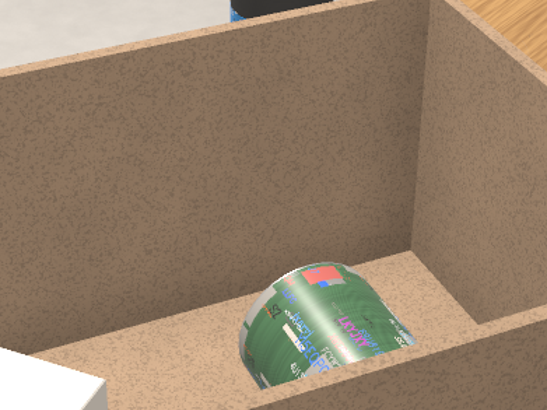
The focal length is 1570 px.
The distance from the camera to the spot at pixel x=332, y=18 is 79.0 cm.
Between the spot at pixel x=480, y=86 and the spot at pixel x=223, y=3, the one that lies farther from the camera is the spot at pixel x=223, y=3.
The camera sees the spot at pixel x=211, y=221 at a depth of 82.7 cm.
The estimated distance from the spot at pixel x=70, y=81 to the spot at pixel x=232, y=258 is 15.4 cm.
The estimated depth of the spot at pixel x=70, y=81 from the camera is 74.4 cm.
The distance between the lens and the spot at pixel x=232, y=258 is 84.7 cm.
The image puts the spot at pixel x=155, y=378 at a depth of 80.8 cm.
